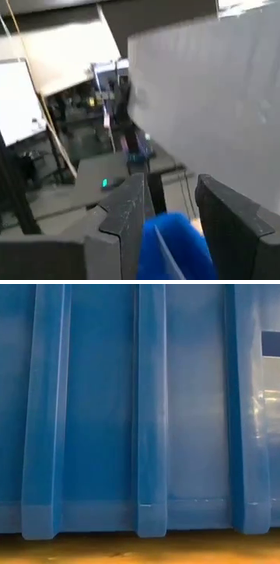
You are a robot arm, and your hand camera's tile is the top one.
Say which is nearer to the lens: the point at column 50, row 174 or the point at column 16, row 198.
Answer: The point at column 16, row 198
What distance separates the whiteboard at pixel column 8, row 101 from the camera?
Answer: 2.63 metres
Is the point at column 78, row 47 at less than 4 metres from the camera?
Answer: Yes
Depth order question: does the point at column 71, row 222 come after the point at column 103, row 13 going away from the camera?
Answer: No
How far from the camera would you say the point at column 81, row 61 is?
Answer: 3.08 metres
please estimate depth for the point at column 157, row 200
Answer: 1.19 metres
